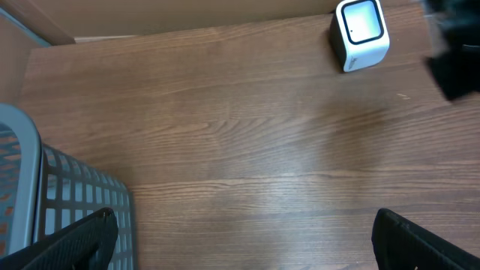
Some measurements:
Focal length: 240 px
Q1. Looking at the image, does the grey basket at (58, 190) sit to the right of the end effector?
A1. no

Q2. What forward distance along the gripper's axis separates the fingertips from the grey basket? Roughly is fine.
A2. 15 cm

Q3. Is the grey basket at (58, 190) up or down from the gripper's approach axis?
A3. down

